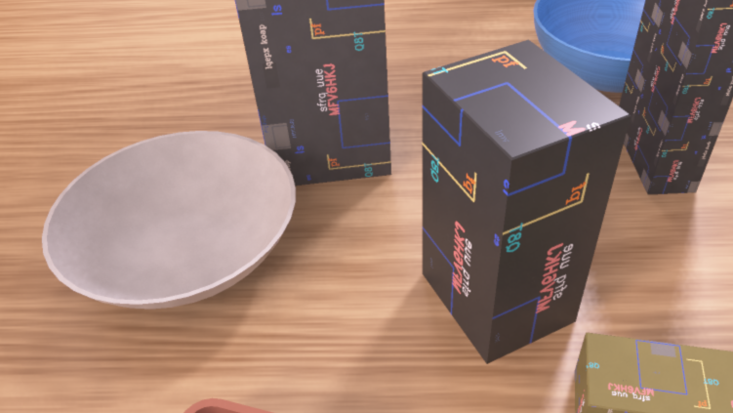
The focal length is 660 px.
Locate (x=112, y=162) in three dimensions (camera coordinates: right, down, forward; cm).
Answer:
(-18.8, -3.3, 49.4)

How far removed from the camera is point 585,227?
347mm

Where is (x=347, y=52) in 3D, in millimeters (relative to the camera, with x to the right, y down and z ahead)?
(-13, -105, 448)

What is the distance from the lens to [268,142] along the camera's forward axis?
0.492m

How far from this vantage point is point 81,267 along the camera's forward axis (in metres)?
0.443

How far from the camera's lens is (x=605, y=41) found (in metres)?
0.646

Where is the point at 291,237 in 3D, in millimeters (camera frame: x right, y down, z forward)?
(-55, 23, 484)

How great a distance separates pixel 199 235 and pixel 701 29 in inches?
14.35

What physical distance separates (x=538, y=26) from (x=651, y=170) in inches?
6.78

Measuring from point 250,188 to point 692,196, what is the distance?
336 mm

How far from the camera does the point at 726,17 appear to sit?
15.43 inches

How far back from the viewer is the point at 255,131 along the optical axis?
1.907ft

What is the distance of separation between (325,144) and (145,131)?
190mm

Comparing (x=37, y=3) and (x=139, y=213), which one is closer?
(x=139, y=213)

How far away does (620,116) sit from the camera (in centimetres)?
30.2

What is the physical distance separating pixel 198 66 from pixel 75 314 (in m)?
0.307

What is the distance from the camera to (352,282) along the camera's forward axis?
45.0 centimetres

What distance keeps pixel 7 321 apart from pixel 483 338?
31.3 cm

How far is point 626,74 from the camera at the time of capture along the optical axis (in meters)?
0.537
